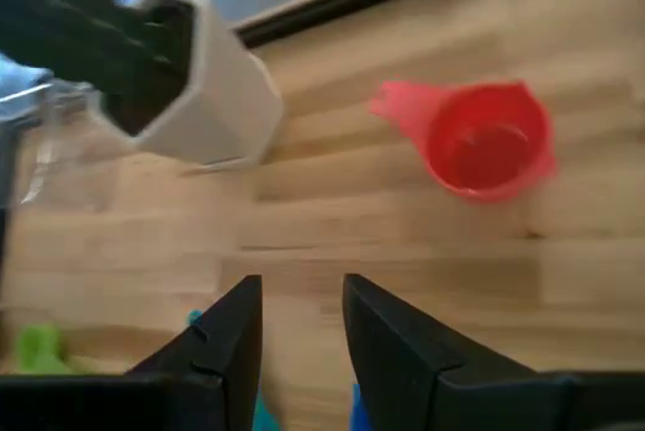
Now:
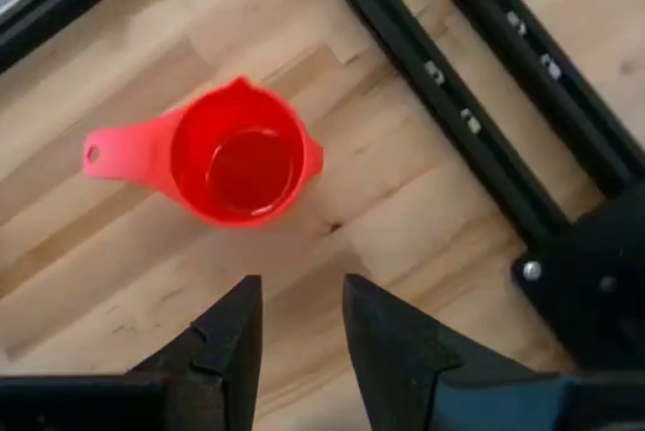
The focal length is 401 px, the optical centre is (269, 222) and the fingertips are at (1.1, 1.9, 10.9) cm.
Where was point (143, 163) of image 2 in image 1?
[411, 116]
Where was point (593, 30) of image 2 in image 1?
out of view
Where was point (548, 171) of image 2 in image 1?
out of view
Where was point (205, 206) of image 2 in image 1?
[437, 166]
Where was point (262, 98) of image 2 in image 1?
[530, 104]
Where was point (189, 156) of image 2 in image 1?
[447, 125]
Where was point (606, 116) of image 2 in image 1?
out of view
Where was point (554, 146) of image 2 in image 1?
out of view
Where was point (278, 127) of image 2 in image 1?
[530, 134]
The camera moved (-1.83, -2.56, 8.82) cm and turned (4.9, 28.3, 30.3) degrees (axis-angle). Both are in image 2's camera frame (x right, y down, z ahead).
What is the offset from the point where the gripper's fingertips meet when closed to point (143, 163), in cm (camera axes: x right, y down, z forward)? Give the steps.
Same point in image 1: (411, 116)
Lens distortion: small, but the shift is too small to rely on once the turn is undone
Depth by eye ≈ 22.9 cm
Right of the camera = (x - centre x) × depth / focal length = (143 - 269) × 22.9 / 401 = -7.2 cm
Down from the camera = (y - centre y) × depth / focal length = (163 - 222) × 22.9 / 401 = -3.4 cm
Offset = (right, down, depth) - fingertips = (-7.2, -3.4, 22.9) - (1.1, 1.9, 10.9) = (-8.3, -5.3, 12.0) cm
Would the fingertips close on that exact spot? no
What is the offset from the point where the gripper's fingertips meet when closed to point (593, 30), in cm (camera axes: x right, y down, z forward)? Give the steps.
Same point in image 1: out of view, so can't triangulate
Depth by eye ≈ 23.8 cm
Right of the camera ≈ 19.5 cm
Down from the camera ≈ -11.6 cm
Offset = (right, down, depth) - fingertips = (19.5, -11.6, 23.8) - (1.1, 1.9, 10.9) = (18.4, -13.5, 12.9) cm
Would the fingertips close on that exact spot? no
